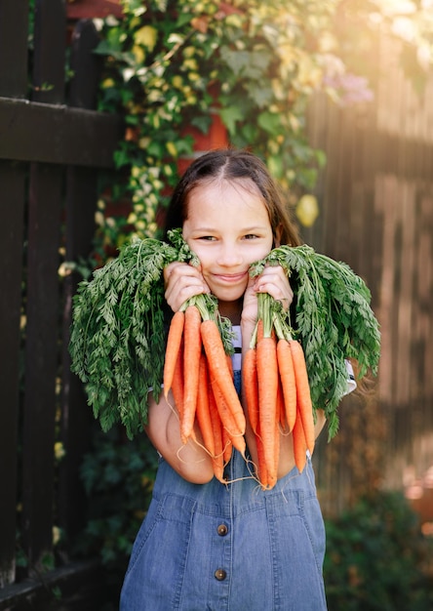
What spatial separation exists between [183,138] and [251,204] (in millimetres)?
1198

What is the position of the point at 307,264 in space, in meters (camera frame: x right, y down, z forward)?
(0.24, -0.11, 2.20)

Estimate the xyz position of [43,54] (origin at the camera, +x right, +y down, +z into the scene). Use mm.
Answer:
(-647, -938, 3064)

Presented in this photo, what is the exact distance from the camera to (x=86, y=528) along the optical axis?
129 inches

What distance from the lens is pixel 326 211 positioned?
4652 mm

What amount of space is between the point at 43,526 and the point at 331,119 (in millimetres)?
2724

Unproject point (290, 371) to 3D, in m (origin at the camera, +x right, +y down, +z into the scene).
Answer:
(0.19, 0.17, 2.13)

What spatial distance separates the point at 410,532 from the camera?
16.6 feet

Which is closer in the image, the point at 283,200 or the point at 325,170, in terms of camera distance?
the point at 283,200

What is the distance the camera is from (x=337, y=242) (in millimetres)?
4855

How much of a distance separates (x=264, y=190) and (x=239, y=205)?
0.43 feet

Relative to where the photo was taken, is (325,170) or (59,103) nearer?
(59,103)

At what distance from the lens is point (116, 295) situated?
2172 millimetres

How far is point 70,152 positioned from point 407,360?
10.6 ft

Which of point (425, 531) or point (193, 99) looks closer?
point (193, 99)

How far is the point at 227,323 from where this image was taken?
224cm

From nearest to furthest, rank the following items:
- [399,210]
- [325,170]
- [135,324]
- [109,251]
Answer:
[135,324] < [109,251] < [325,170] < [399,210]

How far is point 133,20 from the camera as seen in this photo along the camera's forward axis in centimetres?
333

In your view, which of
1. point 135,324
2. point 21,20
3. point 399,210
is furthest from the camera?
point 399,210

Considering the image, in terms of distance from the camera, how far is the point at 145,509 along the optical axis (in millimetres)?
3344

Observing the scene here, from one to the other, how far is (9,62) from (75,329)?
116 cm

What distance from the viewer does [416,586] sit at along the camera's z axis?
492cm

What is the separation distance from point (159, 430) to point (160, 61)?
1.70 meters
